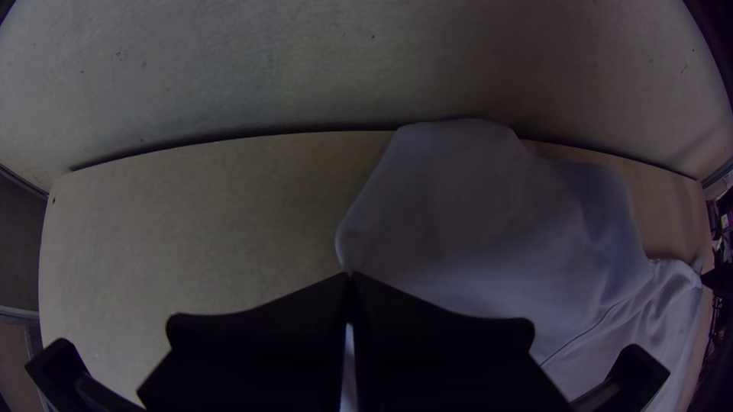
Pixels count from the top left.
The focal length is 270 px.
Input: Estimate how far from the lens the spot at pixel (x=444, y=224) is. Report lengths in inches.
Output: That's 5.4 inches.
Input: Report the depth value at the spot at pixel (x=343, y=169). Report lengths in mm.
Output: Looks like 140 millimeters.
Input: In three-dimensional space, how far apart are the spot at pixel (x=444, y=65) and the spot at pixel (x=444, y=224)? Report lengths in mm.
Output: ~87 millimeters
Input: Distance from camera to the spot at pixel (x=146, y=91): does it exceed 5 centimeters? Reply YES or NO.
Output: YES
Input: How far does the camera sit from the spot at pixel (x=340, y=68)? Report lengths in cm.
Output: That's 12.5 centimeters.
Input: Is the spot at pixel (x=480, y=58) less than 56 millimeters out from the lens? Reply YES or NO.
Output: NO
